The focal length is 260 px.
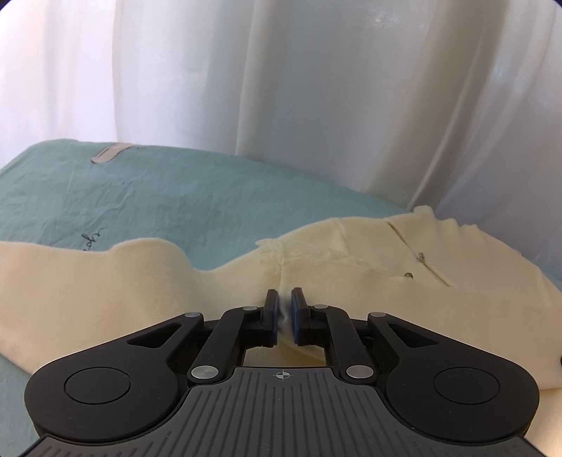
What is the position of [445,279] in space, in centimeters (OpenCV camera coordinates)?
(15.6, 4.7, 21.4)

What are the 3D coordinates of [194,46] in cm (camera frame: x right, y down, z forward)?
(-10.8, -22.5, 25.3)

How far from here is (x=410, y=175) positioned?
0.306m

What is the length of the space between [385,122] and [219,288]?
264 mm

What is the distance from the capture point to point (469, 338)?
0.538ft

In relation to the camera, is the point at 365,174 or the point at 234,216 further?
the point at 365,174

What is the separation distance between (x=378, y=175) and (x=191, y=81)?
26.9cm

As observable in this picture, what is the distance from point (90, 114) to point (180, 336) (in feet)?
1.434

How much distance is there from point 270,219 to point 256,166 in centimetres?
10.2

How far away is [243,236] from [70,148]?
13.26 inches

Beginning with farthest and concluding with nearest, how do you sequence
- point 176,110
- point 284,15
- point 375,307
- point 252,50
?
point 176,110 → point 252,50 → point 284,15 → point 375,307

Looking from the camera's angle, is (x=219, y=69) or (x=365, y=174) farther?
(x=365, y=174)

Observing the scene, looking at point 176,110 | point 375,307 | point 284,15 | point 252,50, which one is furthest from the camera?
point 176,110

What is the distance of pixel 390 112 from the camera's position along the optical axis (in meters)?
0.272

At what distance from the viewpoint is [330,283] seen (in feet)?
0.561

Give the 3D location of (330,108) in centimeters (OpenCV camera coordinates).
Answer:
(5.7, -14.4, 28.6)

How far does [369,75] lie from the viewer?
0.251 meters

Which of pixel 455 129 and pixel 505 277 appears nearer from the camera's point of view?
pixel 505 277

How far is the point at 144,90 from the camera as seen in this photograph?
291 mm

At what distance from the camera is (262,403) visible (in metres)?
0.050

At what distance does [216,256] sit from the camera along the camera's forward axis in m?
0.197

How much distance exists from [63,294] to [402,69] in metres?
0.386

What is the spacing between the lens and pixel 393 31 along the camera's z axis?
209 mm
